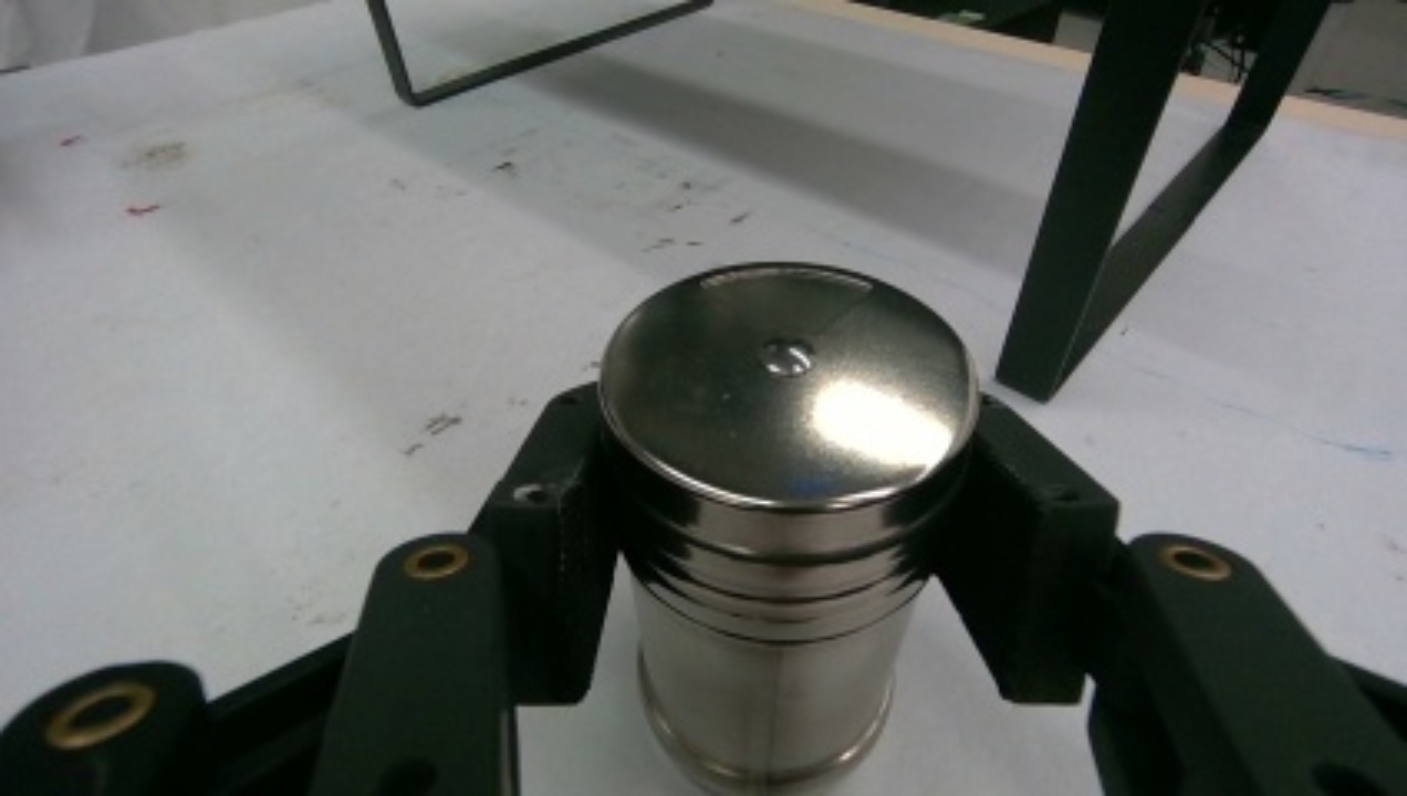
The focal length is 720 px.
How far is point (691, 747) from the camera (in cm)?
9.4
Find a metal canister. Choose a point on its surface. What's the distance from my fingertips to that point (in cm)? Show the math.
Where the fingertips would meet: pixel (759, 438), depth ≈ 11.2 cm
Metal canister: pixel (788, 379), depth ≈ 6.6 cm
Ahead = object depth − fingertip depth = 6.6 − 11.2 = -4.6 cm
Right of the fingertips ≈ -0.1 cm
Down from the fingertips ≈ -0.8 cm
Straight-line distance = √(ahead² + right² + down²) = √((-4.6)² + (-0.1)² + (-0.8)²) = 4.7 cm
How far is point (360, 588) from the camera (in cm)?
15.0
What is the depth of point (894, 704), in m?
0.129
